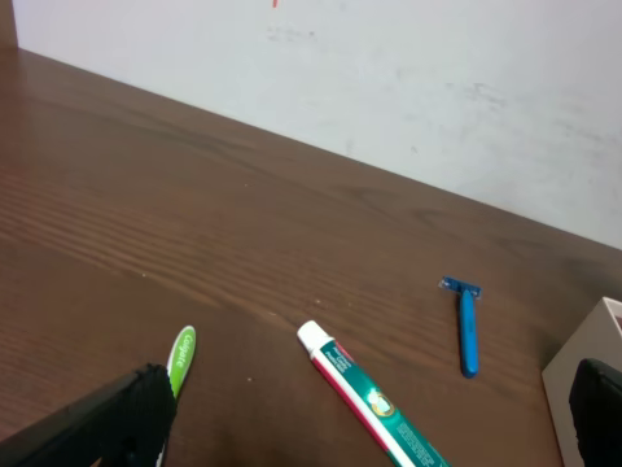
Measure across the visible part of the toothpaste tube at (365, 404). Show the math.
Actual size: about 2.1 cm
Opposite edges: (355, 414), (380, 391)
Size in the image = sqrt((380 - 355)^2 + (414 - 391)^2) = 34 px
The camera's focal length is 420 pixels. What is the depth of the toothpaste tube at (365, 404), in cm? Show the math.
Distance from the camera = focal length * actual size / size in the image = 420 * 2.1 / 34 = 25.9 cm
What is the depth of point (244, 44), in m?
0.56
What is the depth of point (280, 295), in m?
0.34
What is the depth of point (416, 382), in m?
0.31
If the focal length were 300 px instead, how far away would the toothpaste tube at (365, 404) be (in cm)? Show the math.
Distance from the camera = focal length * actual size / size in the image = 300 * 2.1 / 34 = 18.5 cm
